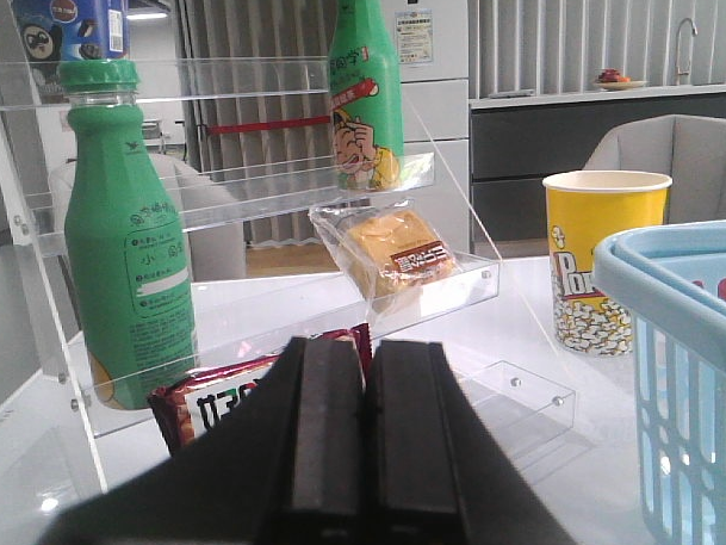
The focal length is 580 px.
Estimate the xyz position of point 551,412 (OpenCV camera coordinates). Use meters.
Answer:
(0.165, 0.121, 0.517)

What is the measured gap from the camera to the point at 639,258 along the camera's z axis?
0.974 feet

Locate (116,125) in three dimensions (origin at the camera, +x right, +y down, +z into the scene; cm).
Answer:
(-13.7, -8.2, 32.5)

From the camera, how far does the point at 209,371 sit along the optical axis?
1.130 ft

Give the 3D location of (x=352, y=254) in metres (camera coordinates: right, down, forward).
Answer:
(-0.009, -0.014, 0.470)

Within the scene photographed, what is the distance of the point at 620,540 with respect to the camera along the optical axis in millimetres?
372

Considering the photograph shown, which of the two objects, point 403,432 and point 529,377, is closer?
point 403,432

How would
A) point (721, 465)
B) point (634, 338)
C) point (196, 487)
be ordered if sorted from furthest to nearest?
point (634, 338)
point (721, 465)
point (196, 487)

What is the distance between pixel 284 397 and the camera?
9.4cm

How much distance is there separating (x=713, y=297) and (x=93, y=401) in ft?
1.053

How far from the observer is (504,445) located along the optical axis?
1.569 ft

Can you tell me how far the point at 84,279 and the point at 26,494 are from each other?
0.226 m

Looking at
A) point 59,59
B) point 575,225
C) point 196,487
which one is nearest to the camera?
point 196,487

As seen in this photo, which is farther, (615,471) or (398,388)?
(615,471)

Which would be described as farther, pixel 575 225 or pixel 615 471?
pixel 575 225

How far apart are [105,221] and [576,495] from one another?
35.6 centimetres

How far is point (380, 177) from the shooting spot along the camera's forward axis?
0.516m

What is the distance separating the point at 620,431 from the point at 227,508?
48.6cm

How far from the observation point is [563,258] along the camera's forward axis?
59.8 cm

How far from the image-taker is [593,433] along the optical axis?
0.484 meters

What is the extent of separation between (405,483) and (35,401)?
0.636 meters

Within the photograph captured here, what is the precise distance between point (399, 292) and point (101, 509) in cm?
39.9

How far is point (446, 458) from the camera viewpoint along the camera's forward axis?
0.079 metres
